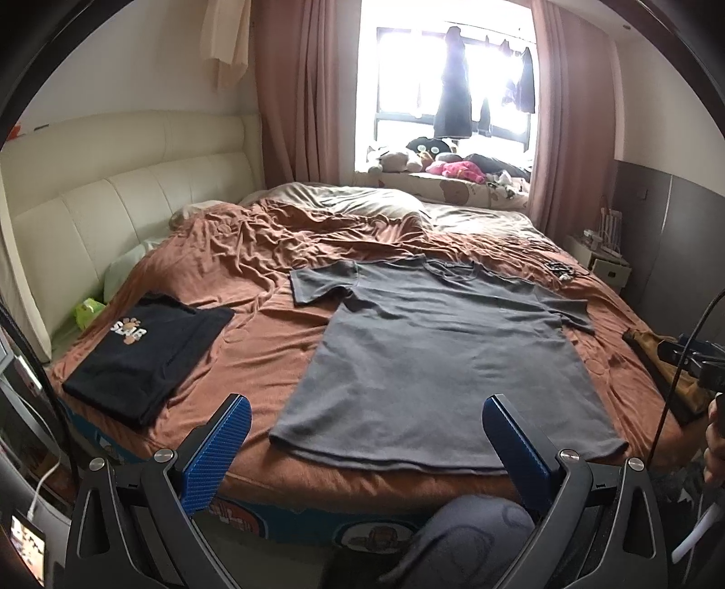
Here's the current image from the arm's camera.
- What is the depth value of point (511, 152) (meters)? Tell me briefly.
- 1.99 meters, roughly.
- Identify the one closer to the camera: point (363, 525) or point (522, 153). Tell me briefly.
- Point (363, 525) is the nearer one.
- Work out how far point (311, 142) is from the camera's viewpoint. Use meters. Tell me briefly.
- 1.50 meters or so.
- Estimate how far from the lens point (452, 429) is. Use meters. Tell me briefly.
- Its depth is about 0.35 meters.
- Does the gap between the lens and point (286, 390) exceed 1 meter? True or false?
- False.
